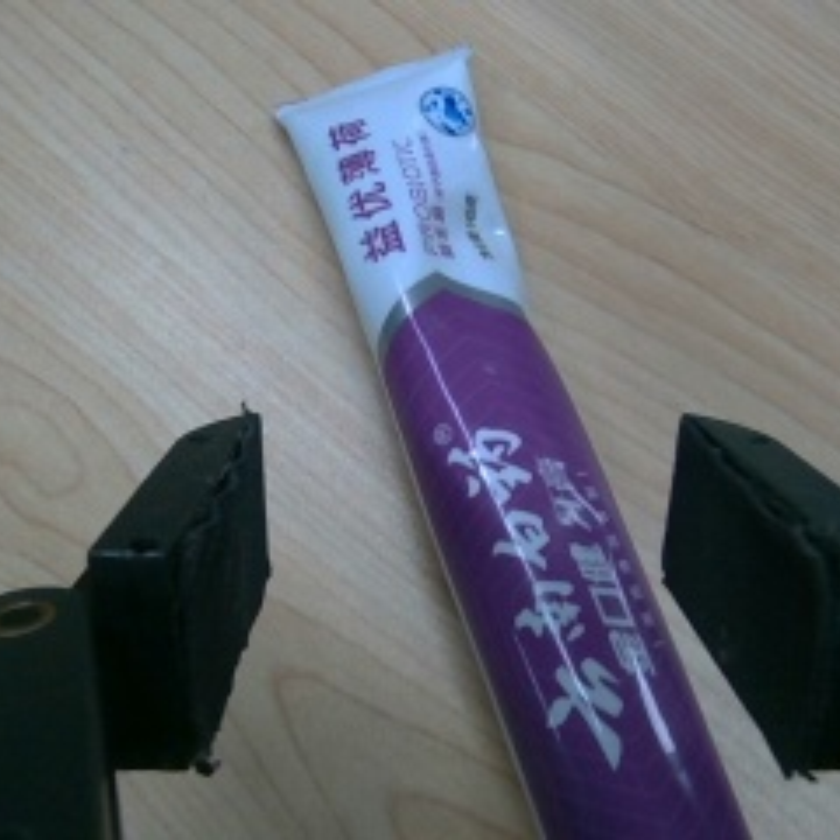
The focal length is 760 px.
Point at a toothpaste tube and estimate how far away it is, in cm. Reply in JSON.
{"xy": [589, 684], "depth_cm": 11.1}
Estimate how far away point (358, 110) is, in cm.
16.1
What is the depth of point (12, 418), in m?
0.150
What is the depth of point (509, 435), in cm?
12.7
